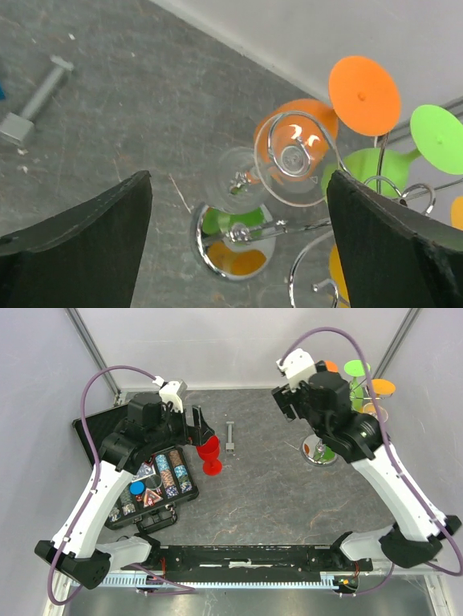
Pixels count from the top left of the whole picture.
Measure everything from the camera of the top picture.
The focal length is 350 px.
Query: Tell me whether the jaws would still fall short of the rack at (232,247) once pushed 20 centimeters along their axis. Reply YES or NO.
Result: NO
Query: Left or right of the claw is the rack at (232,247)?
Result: Left
